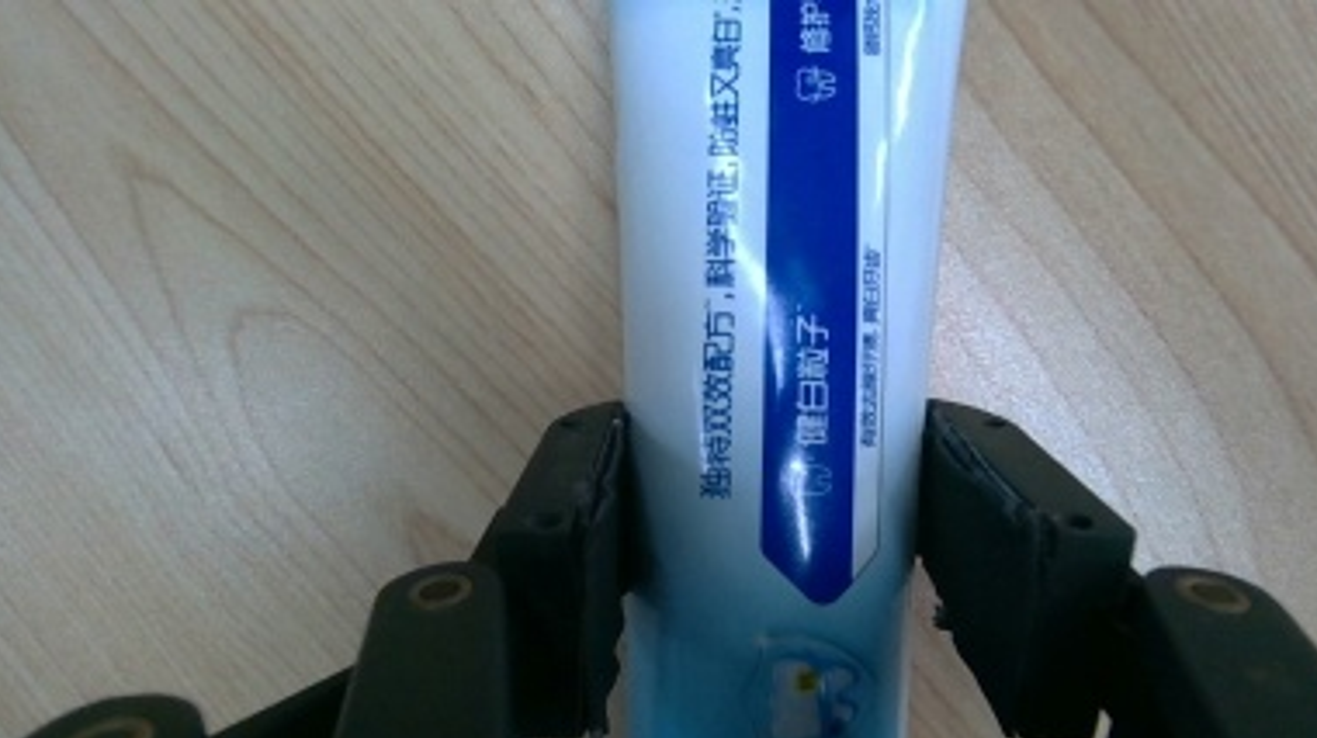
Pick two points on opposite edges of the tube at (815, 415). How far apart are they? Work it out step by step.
True size: about 3.3 cm
Edges: (632, 415), (920, 415)
Size in the image = 920 - 632 = 288 px
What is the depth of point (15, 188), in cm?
12.0
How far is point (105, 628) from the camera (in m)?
0.12
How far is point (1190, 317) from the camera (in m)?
0.12
